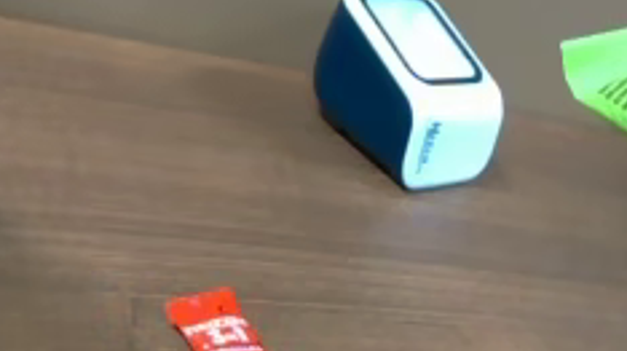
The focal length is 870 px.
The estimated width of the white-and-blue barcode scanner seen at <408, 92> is 0.135 metres.
